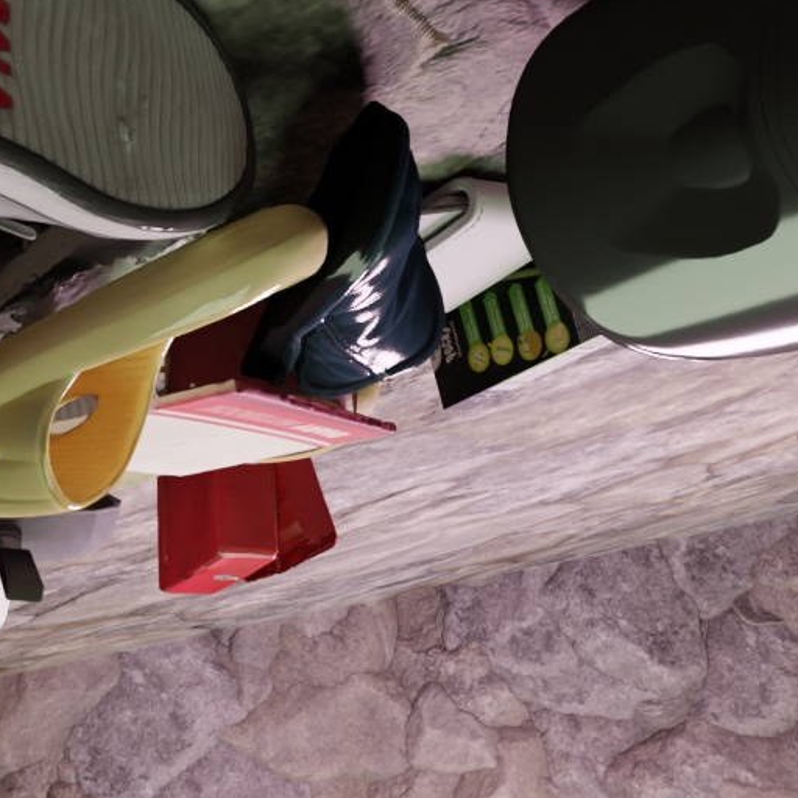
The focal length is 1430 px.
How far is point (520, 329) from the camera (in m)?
0.864
